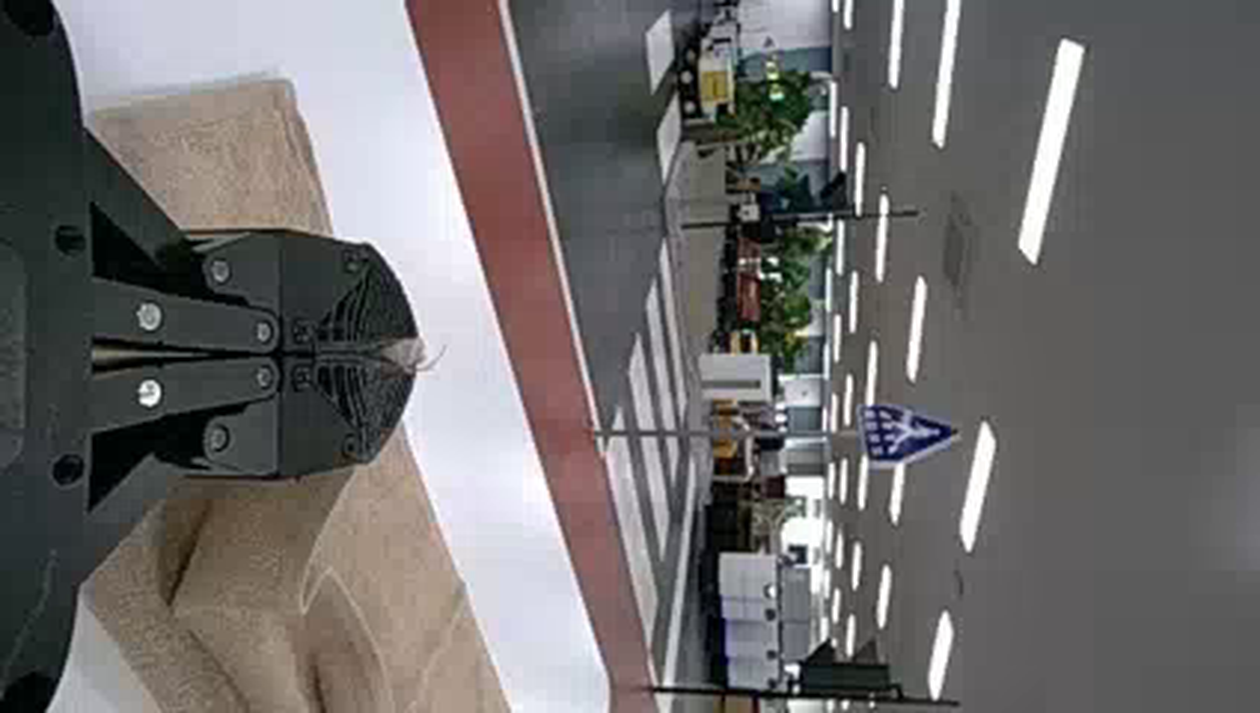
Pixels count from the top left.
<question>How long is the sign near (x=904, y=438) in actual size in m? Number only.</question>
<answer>0.47</answer>
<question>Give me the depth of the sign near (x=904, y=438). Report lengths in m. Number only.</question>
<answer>3.38</answer>
